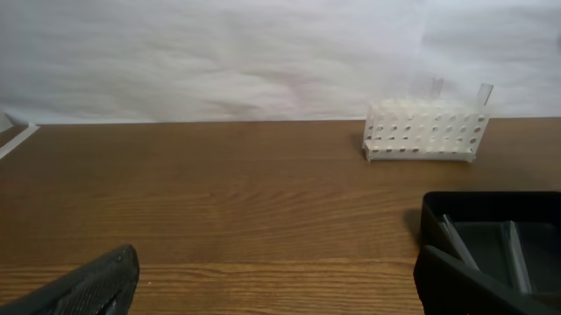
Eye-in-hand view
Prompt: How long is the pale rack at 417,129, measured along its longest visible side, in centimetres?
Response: approximately 18.3 centimetres

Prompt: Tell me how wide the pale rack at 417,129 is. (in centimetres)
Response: approximately 9.5 centimetres

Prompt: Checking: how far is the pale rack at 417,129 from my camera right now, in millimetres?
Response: approximately 450 millimetres

